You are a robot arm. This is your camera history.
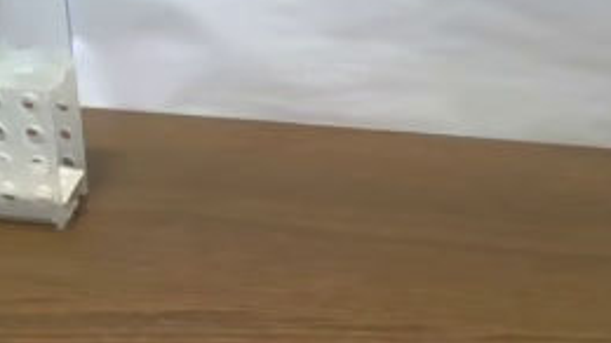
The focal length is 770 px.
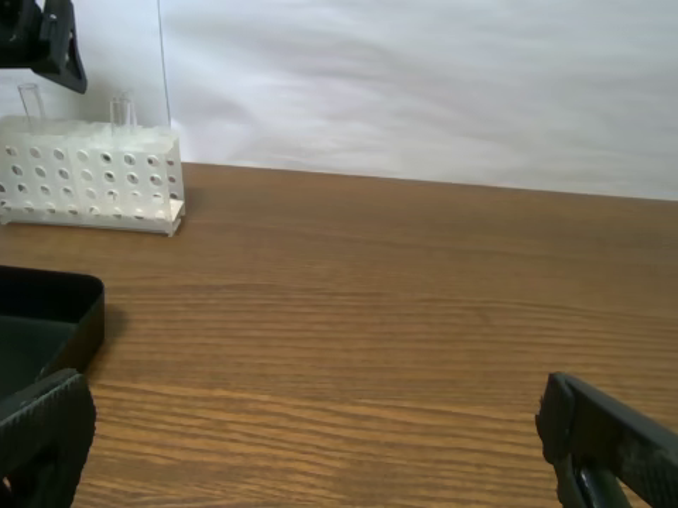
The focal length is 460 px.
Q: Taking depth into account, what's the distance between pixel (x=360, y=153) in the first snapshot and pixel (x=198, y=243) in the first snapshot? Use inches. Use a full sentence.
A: The 3D distance between pixel (x=360, y=153) in the first snapshot and pixel (x=198, y=243) in the first snapshot comes to 7.0 in.
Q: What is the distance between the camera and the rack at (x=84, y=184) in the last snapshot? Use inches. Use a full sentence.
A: The distance between the camera and the rack at (x=84, y=184) in the last snapshot comes out to 17.1 in.
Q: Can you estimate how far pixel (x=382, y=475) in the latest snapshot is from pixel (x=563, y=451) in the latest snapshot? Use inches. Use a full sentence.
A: The Euclidean distance from pixel (x=563, y=451) in the latest snapshot to pixel (x=382, y=475) in the latest snapshot measures 7.8 in.
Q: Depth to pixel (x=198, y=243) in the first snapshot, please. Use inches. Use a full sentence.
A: Pixel (x=198, y=243) in the first snapshot is at a depth of 18.4 in.
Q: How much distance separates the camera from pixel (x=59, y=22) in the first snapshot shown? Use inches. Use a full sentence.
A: Looking through the camera, pixel (x=59, y=22) in the first snapshot shown is about 24.4 in away.
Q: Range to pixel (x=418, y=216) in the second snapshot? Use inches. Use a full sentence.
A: Pixel (x=418, y=216) in the second snapshot sits 21.6 in from the camera.
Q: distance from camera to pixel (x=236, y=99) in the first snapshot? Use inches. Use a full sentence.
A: Pixel (x=236, y=99) in the first snapshot has a depth from the camera of 25.1 in.
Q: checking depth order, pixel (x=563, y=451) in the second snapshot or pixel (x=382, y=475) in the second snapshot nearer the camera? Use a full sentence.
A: In the comparison between pixel (x=563, y=451) in the second snapshot and pixel (x=382, y=475) in the second snapshot, the closer to the camera is pixel (x=563, y=451) in the second snapshot.
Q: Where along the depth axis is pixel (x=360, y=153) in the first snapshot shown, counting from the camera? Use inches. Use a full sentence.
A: By my estimate, pixel (x=360, y=153) in the first snapshot shown is 23.5 in from the camera.
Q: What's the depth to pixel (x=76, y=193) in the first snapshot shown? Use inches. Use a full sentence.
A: The range from the camera to pixel (x=76, y=193) in the first snapshot shown is 19.2 in.
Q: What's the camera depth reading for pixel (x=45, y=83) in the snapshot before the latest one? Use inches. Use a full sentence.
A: Measured from the camera, pixel (x=45, y=83) in the snapshot before the latest one is 17.4 in away.
